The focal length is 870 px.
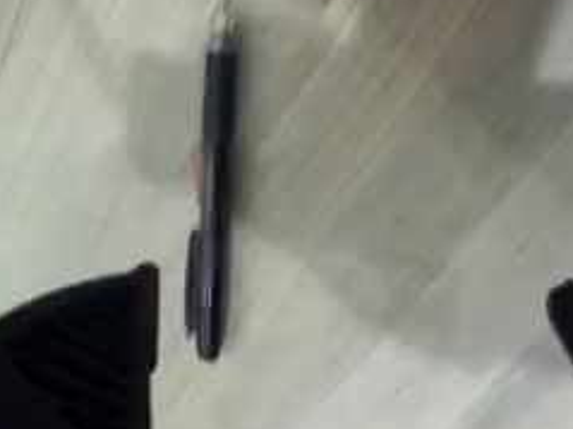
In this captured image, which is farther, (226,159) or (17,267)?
(17,267)

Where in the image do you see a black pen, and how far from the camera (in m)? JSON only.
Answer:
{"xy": [214, 190], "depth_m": 0.324}

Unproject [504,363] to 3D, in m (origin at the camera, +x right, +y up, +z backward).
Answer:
(0.083, -0.058, -0.350)

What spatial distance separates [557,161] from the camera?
320mm

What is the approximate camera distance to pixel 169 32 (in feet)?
1.029

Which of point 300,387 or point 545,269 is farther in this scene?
point 300,387

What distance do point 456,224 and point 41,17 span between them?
0.170 metres

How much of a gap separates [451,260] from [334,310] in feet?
0.159

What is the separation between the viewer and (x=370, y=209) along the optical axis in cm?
33.2

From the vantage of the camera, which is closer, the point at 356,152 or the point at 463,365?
the point at 356,152

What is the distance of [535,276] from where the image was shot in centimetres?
33.7

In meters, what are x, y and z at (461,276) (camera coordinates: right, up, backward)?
(0.064, -0.024, -0.339)

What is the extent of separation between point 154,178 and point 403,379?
12.8cm

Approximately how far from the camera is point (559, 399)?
354mm

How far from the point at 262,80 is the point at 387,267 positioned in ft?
0.280

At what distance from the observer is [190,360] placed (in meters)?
0.362

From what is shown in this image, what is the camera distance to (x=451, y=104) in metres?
0.316

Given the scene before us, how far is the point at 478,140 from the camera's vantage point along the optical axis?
32.0cm
